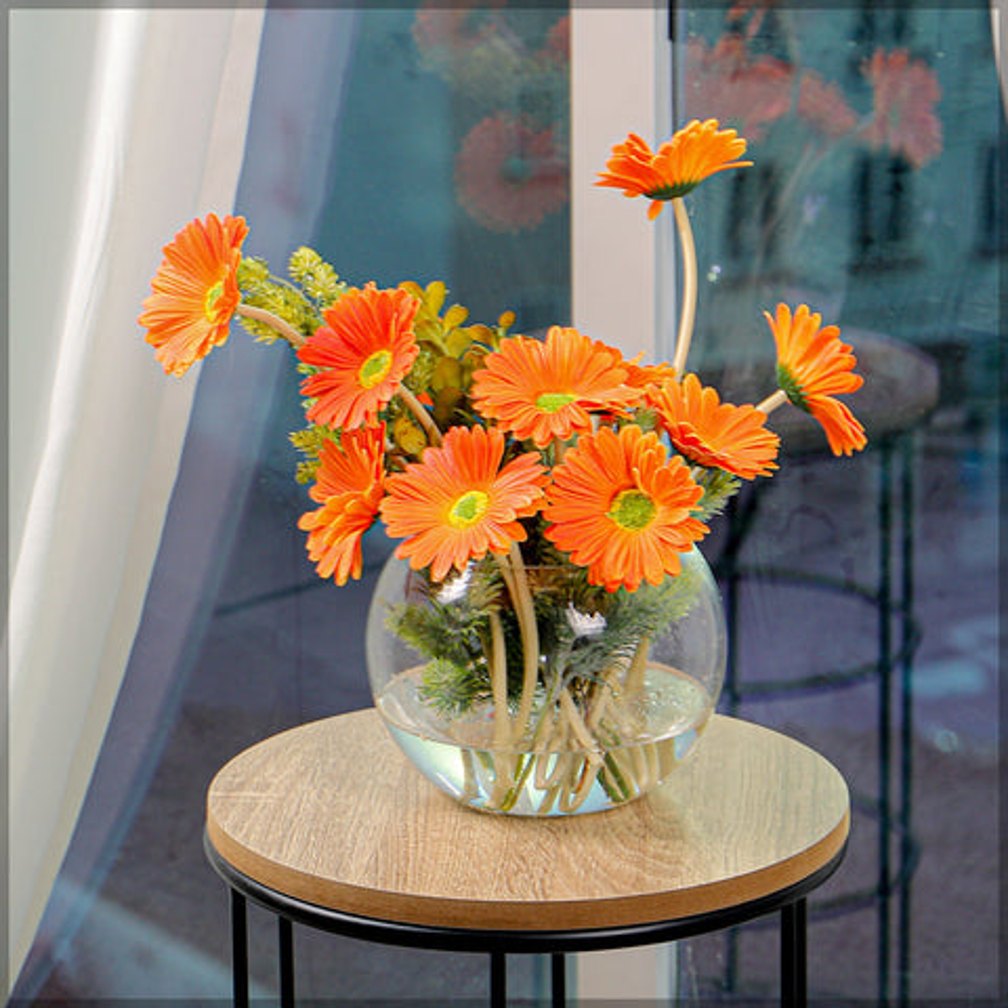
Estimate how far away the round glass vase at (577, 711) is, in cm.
162.7
